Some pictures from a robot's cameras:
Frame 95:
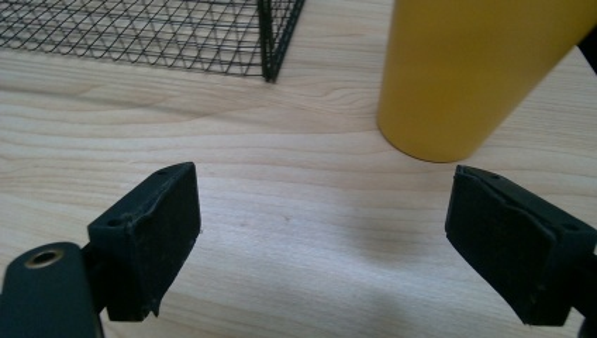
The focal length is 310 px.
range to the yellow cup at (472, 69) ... 4.5in
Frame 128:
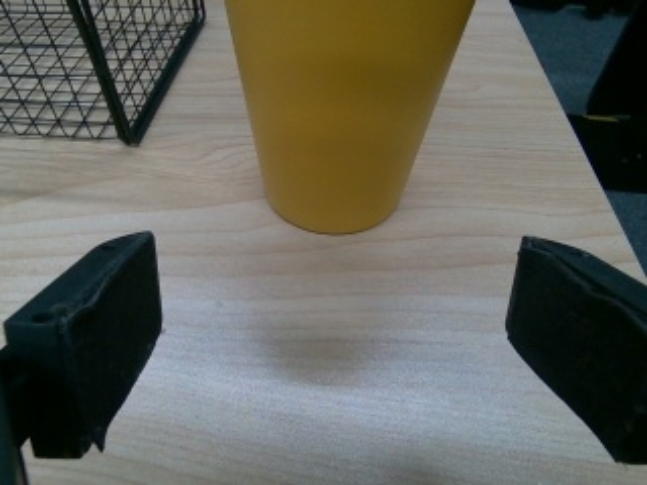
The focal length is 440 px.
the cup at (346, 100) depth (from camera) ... 4.9in
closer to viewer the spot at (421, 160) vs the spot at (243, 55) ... the spot at (243, 55)
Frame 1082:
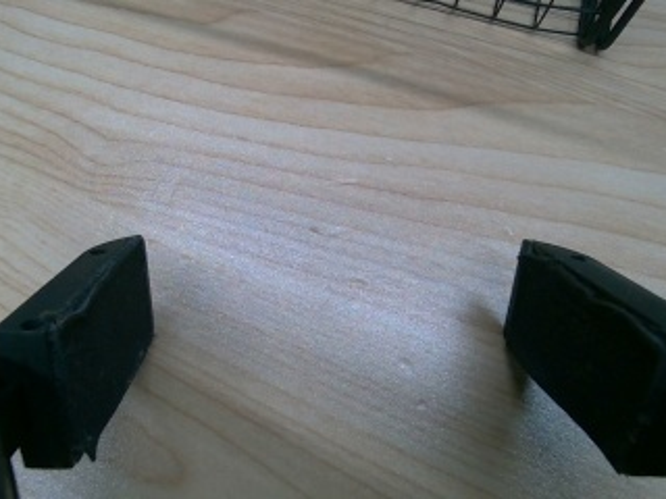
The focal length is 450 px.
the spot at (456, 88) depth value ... 5.5in
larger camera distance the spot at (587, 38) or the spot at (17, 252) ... the spot at (587, 38)
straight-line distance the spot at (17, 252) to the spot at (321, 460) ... 3.4in
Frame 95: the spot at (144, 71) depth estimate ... 8.1in
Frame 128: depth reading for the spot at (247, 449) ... 4.9in
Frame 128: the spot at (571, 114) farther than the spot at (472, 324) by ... 46.0in
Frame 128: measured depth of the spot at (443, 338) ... 5.9in
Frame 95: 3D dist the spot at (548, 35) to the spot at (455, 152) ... 2.6in
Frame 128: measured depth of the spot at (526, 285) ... 3.4in
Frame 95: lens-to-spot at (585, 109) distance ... 7.4in
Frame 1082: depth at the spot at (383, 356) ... 4.0in
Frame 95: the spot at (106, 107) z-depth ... 7.3in
